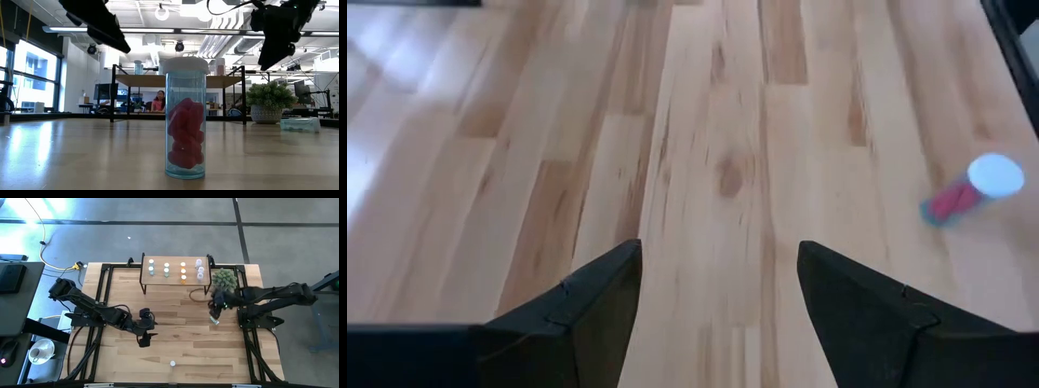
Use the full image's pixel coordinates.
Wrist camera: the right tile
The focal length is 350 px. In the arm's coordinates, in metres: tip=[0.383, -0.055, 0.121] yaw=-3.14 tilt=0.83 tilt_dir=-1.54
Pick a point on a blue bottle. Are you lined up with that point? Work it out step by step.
Blue bottle: at (973, 189)
Spot straight below the gripper: (717, 320)
Offset right in the picture ≈ 0.154 m
Offset up in the picture ≈ 0.067 m
Picture right, in the arm's axes = (cos(yaw), sin(yaw)) = (cos(-3.14), sin(-3.14)) = (-1.000, -0.002)
Picture up, in the arm's axes = (-sin(yaw), cos(yaw)) = (0.002, -1.000)
Move = offset right * picture right + offset up * picture up = 0.154 * (-1.000, -0.002) + 0.067 * (0.002, -1.000) = (-0.154, -0.067) m
Goal = tip + move = (0.383, -0.055) + (-0.154, -0.067) = (0.229, -0.122) m
Length of the move = sqrt((-0.154)^2 + (-0.067)^2) = 0.168 m
Lined up (within 0.02 m)? 0.168 >= 0.02, so no
